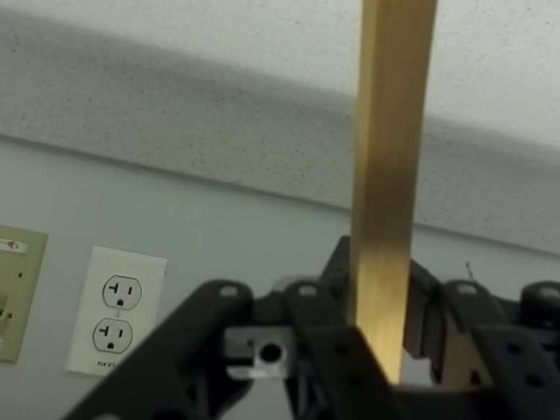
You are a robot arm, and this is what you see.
The surface at (267, 2) or the surface at (512, 139): which one is nearer the camera? Answer in a sentence.
Of the surface at (512, 139) and the surface at (267, 2), the one nearer the lens is the surface at (267, 2).

The surface at (518, 43) or the surface at (110, 364): which one is nearer the camera? Answer in a sentence.
Of the surface at (110, 364) and the surface at (518, 43), the one nearer the lens is the surface at (518, 43).

The surface at (95, 164) or the surface at (169, 394): which one is nearer the camera? Answer in a sentence.
Of the surface at (169, 394) and the surface at (95, 164), the one nearer the lens is the surface at (169, 394).

the depth at the surface at (189, 101) in centimeters? Answer in a sentence.
The camera sees the surface at (189, 101) at a depth of 49.3 cm.

how far apart the surface at (189, 101) and the surface at (95, 164)
Measure in centimeters. Answer in a sentence.
The straight-line distance between the surface at (189, 101) and the surface at (95, 164) is 10.5 cm.

How much distance lies between the surface at (512, 139) and the surface at (110, 364), point to point in centimeters? Answer in a sentence.
The distance of the surface at (512, 139) from the surface at (110, 364) is about 45.1 cm.

